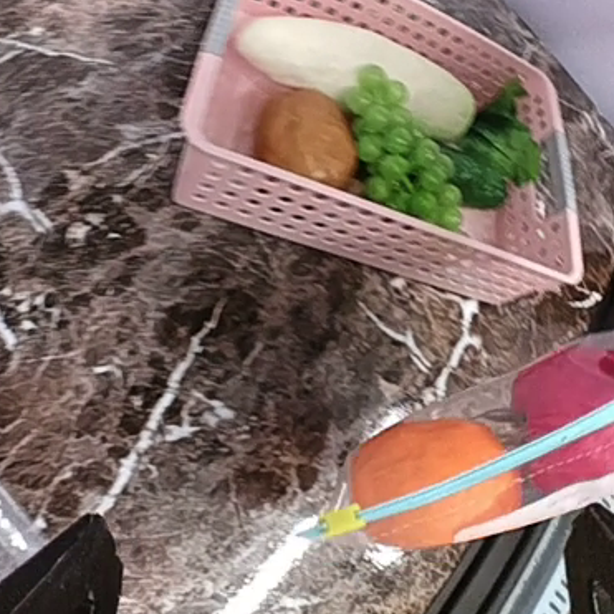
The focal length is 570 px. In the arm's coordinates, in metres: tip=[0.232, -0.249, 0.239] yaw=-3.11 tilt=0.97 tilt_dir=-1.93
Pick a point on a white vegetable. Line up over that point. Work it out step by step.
White vegetable: pixel (307, 53)
Where the gripper would land: (139, 510)
Offset right in the picture: about 0.067 m
Offset up in the picture: about 0.290 m
Picture right, in the arm's axes = (cos(yaw), sin(yaw)) = (cos(-3.11), sin(-3.11)) = (-1.000, -0.032)
Picture up, in the arm's axes = (-sin(yaw), cos(yaw)) = (0.032, -1.000)
Move = offset right * picture right + offset up * picture up = 0.067 * (-1.000, -0.032) + 0.290 * (0.032, -1.000) = (-0.058, -0.292) m
Target = tip + move = (0.232, -0.249) + (-0.058, -0.292) = (0.174, -0.541) m
Distance to move = sqrt((-0.058)^2 + (-0.292)^2) = 0.298 m
Lined up to begin with (within 0.02 m)? 0.298 >= 0.02, so no
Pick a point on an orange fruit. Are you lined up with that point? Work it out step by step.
Orange fruit: pixel (409, 455)
Where the gripper would land: (139, 510)
Offset right in the picture: about 0.086 m
Offset up in the picture: about 0.027 m
Picture right, in the arm's axes = (cos(yaw), sin(yaw)) = (cos(-3.11), sin(-3.11)) = (-1.000, -0.032)
Picture up, in the arm's axes = (-sin(yaw), cos(yaw)) = (0.032, -1.000)
Move = offset right * picture right + offset up * picture up = 0.086 * (-1.000, -0.032) + 0.027 * (0.032, -1.000) = (-0.085, -0.030) m
Target = tip + move = (0.232, -0.249) + (-0.085, -0.030) = (0.147, -0.279) m
Distance to move = sqrt((-0.085)^2 + (-0.030)^2) = 0.090 m
Lined up (within 0.02 m)? 0.090 >= 0.02, so no
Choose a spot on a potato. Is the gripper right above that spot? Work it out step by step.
Potato: pixel (303, 138)
Where the gripper would land: (139, 510)
Offset right in the picture: about 0.068 m
Offset up in the picture: about 0.221 m
Picture right, in the arm's axes = (cos(yaw), sin(yaw)) = (cos(-3.11), sin(-3.11)) = (-1.000, -0.032)
Picture up, in the arm's axes = (-sin(yaw), cos(yaw)) = (0.032, -1.000)
Move = offset right * picture right + offset up * picture up = 0.068 * (-1.000, -0.032) + 0.221 * (0.032, -1.000) = (-0.061, -0.223) m
Target = tip + move = (0.232, -0.249) + (-0.061, -0.223) = (0.171, -0.472) m
Distance to move = sqrt((-0.061)^2 + (-0.223)^2) = 0.231 m
Lined up (within 0.02 m)? 0.231 >= 0.02, so no
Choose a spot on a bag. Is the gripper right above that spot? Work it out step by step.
Bag: pixel (528, 447)
Where the gripper would land: (139, 510)
Offset right in the picture: about 0.109 m
Offset up in the picture: about 0.025 m
Picture right, in the arm's axes = (cos(yaw), sin(yaw)) = (cos(-3.11), sin(-3.11)) = (-1.000, -0.032)
Picture up, in the arm's axes = (-sin(yaw), cos(yaw)) = (0.032, -1.000)
Move = offset right * picture right + offset up * picture up = 0.109 * (-1.000, -0.032) + 0.025 * (0.032, -1.000) = (-0.108, -0.028) m
Target = tip + move = (0.232, -0.249) + (-0.108, -0.028) = (0.124, -0.277) m
Distance to move = sqrt((-0.108)^2 + (-0.028)^2) = 0.112 m
Lined up (within 0.02 m)? 0.112 >= 0.02, so no
